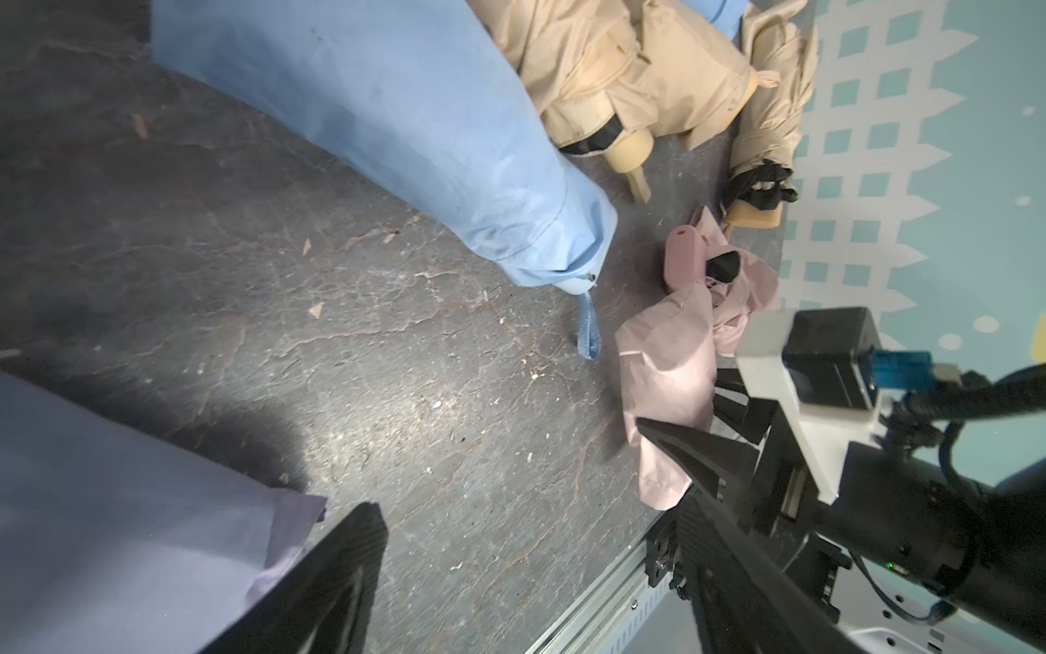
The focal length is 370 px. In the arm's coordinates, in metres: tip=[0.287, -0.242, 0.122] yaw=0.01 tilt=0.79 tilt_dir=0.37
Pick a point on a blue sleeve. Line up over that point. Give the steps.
Blue sleeve: pixel (367, 113)
Where the gripper would land: (372, 397)
Error right in the image ≈ -0.008 m
Error up in the image ≈ 0.104 m
Image right, in the arm's axes = (cos(yaw), sin(yaw)) = (cos(0.01), sin(0.01)) = (1.000, 0.010)
Image up, in the arm's axes = (-sin(yaw), cos(yaw)) = (-0.010, 1.000)
Move = error right · image right + error up · image up = -0.008 · (1.000, 0.010) + 0.104 · (-0.010, 1.000) = (-0.009, 0.104) m
New position = tip + move = (0.287, -0.242) + (-0.009, 0.104) = (0.278, -0.138) m
Distance to move = √((-0.009)² + 0.104²) = 0.104 m
Lined up already (within 0.02 m)? 0.104 ≥ 0.02, so no
